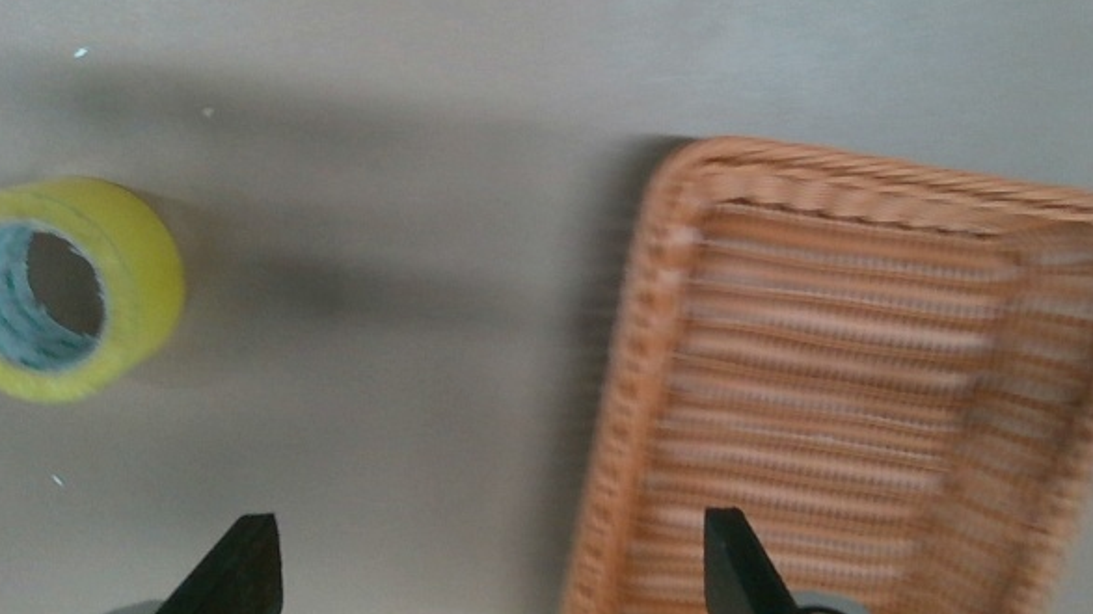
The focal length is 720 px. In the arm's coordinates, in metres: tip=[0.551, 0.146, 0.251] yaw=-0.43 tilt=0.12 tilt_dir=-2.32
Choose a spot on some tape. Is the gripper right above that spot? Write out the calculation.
Tape: at (38, 356)
Spot straight below the gripper: (531, 276)
Offset right in the picture ≈ -0.261 m
Offset up in the picture ≈ -0.036 m
Picture right, in the arm's axes = (cos(yaw), sin(yaw)) = (cos(-0.43), sin(-0.43)) = (0.909, -0.417)
Picture up, in the arm's axes = (-sin(yaw), cos(yaw)) = (0.417, 0.909)
Move = offset right × picture right + offset up × picture up = -0.261 × (0.909, -0.417) + (-0.036) × (0.417, 0.909) = (-0.252, 0.076) m
Target = tip + move = (0.551, 0.146) + (-0.252, 0.076) = (0.299, 0.222) m
Length of the move = √((-0.252)² + 0.076²) = 0.263 m
Lined up (within 0.02 m)? 0.263 ≥ 0.02, so no
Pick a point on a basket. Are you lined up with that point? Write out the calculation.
Basket: at (868, 352)
Spot straight below the gripper: (531, 276)
Offset right in the picture ≈ 0.184 m
Offset up in the picture ≈ -0.046 m
Picture right, in the arm's axes = (cos(yaw), sin(yaw)) = (cos(-0.43), sin(-0.43)) = (0.909, -0.417)
Picture up, in the arm's axes = (-sin(yaw), cos(yaw)) = (0.417, 0.909)
Move = offset right × picture right + offset up × picture up = 0.184 × (0.909, -0.417) + (-0.046) × (0.417, 0.909) = (0.148, -0.119) m
Target = tip + move = (0.551, 0.146) + (0.148, -0.119) = (0.699, 0.027) m
Length of the move = √(0.148² + (-0.119)²) = 0.190 m
Lined up (within 0.02 m)? 0.190 ≥ 0.02, so no
